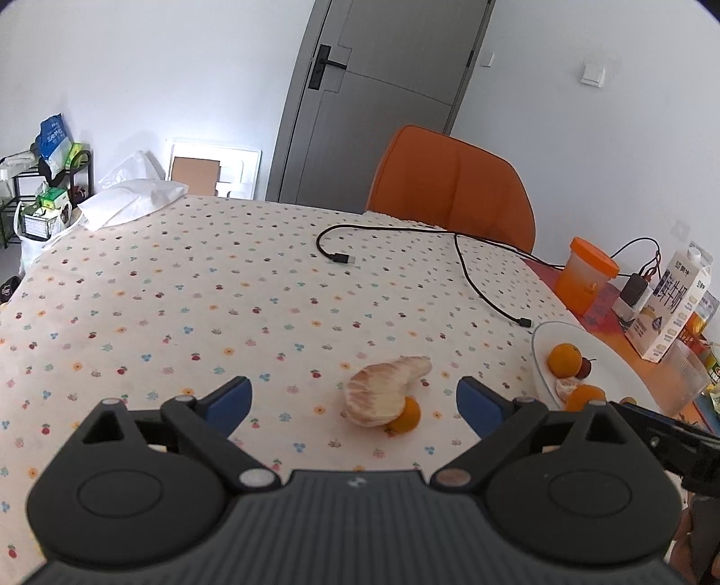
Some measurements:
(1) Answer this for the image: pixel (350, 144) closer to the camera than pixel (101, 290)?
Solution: No.
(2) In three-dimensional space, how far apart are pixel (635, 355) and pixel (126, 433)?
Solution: About 673 mm.
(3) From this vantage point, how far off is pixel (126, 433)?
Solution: About 65 mm.
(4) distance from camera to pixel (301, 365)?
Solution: About 241 mm.
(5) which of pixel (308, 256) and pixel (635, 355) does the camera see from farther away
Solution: Pixel (635, 355).
